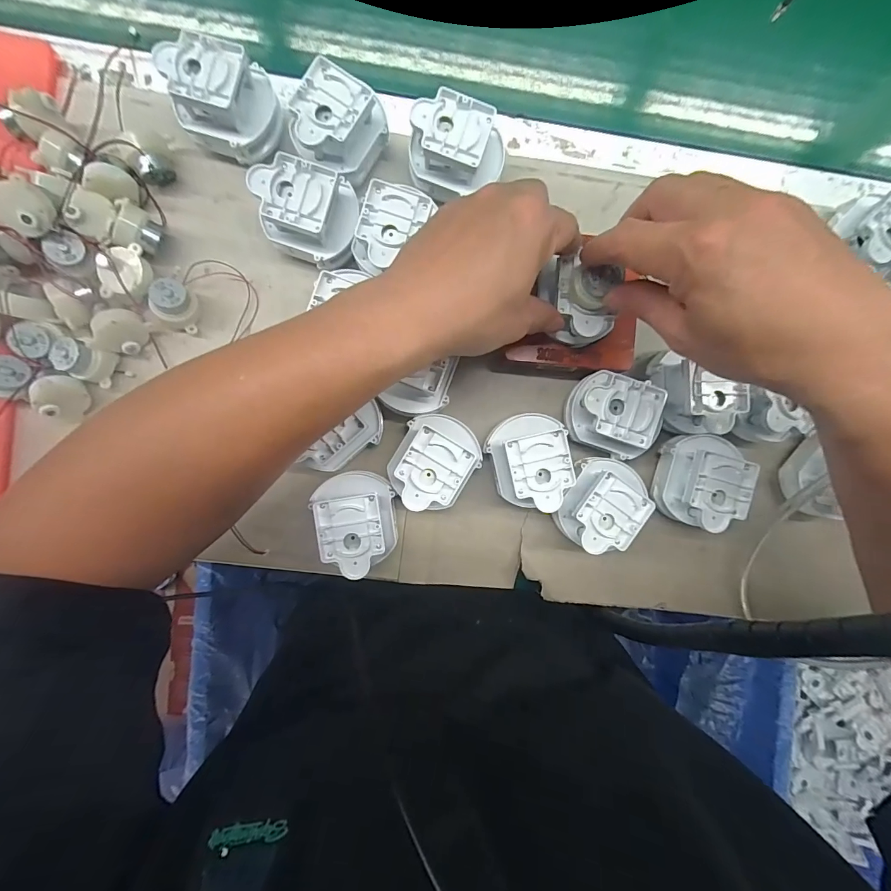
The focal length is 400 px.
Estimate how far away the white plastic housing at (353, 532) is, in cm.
30.2
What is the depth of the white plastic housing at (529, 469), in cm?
31.0
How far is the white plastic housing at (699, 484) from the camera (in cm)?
31.5
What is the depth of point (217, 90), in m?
0.265
